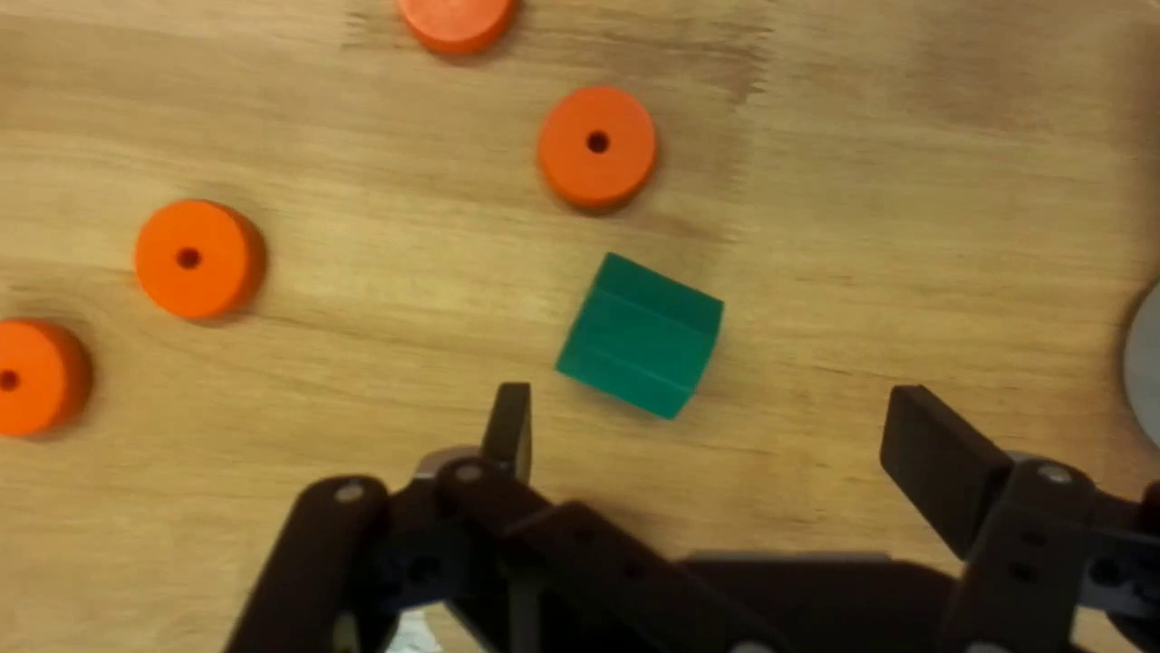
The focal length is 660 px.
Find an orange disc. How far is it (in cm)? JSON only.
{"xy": [598, 137], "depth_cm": 20.8}
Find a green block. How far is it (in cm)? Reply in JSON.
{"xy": [642, 338], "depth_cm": 18.5}
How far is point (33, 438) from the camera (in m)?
0.22
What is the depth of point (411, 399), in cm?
21.9
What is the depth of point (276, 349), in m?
0.22
